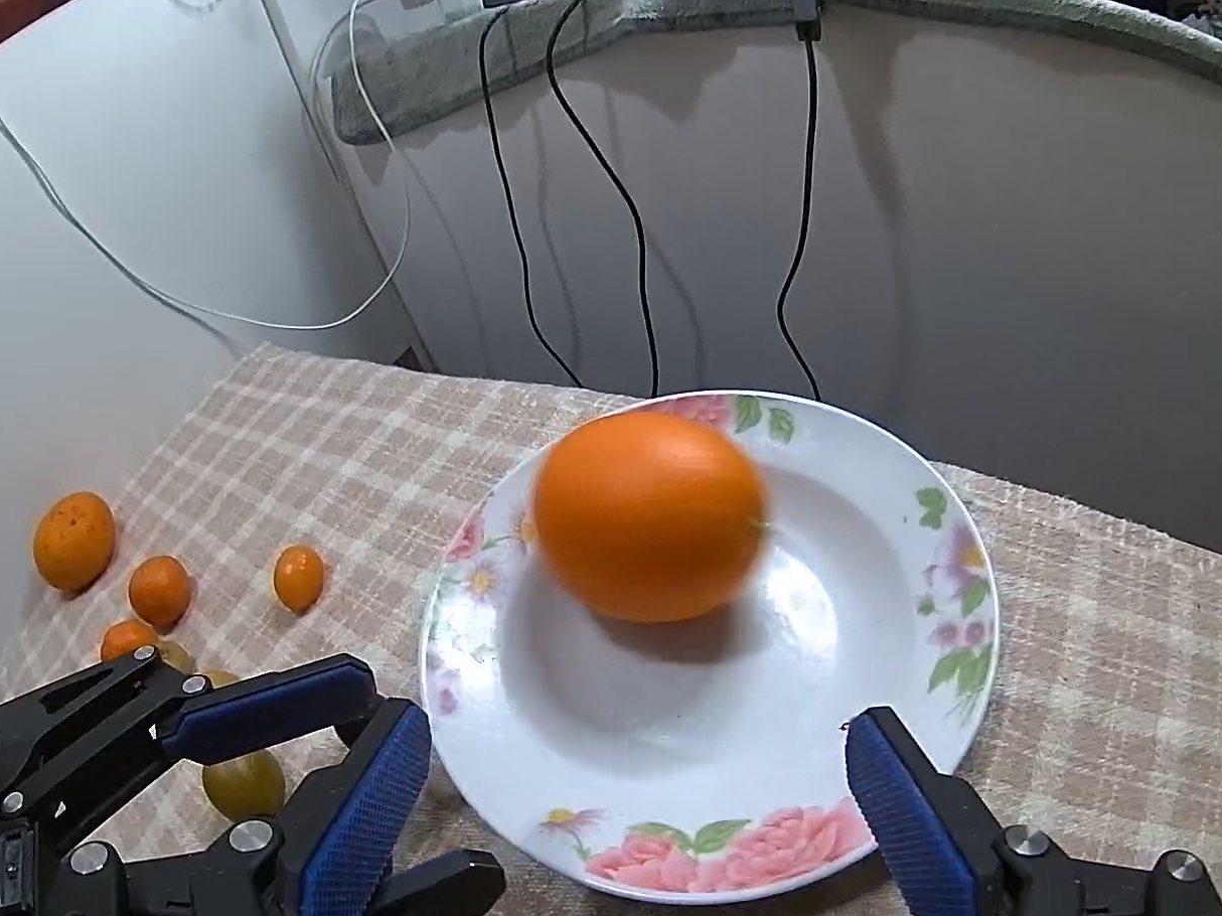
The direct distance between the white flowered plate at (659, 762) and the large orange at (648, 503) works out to 77 millimeters.
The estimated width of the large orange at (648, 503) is 65 millimeters.
